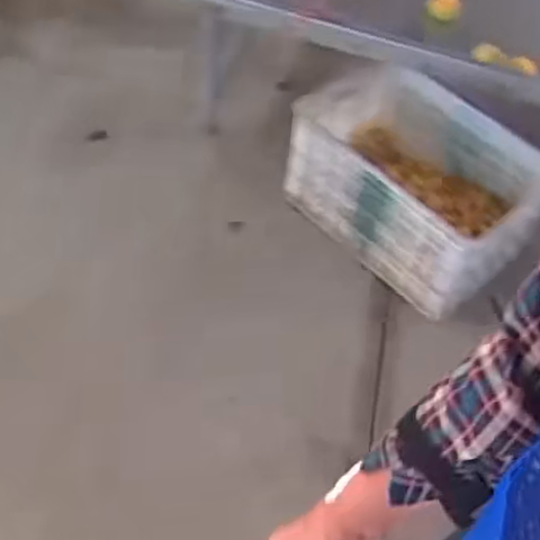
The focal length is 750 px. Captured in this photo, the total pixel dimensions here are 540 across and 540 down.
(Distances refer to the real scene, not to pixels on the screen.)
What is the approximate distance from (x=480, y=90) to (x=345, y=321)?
26.21 inches

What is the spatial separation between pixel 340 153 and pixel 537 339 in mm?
1224

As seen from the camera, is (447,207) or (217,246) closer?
(447,207)

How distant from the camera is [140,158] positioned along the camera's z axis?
205.8 centimetres

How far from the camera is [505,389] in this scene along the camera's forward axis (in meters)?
0.496

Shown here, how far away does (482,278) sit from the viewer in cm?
161.3

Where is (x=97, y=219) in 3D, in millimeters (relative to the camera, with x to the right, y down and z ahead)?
(-429, -125, 1869)

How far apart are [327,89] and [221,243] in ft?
1.517

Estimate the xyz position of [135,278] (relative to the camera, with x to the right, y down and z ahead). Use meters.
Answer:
(-0.336, 0.021, 1.881)

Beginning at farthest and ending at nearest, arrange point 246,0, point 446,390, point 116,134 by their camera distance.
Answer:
point 116,134 → point 246,0 → point 446,390

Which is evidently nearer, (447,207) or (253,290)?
(447,207)

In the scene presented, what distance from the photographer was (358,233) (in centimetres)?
178.7

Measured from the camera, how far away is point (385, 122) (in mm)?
1859

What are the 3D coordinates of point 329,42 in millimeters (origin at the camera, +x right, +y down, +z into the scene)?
(132, -509, 1688)

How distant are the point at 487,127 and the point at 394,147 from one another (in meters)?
0.269

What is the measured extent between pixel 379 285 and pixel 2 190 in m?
0.926

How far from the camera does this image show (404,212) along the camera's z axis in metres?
1.601

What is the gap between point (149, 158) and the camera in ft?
6.763

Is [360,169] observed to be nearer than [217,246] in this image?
Yes

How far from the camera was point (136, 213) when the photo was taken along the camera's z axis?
1.868 metres

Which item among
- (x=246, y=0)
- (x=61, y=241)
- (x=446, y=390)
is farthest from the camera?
(x=61, y=241)

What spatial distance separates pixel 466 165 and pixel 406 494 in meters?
1.441

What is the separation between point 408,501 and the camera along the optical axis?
0.552 metres
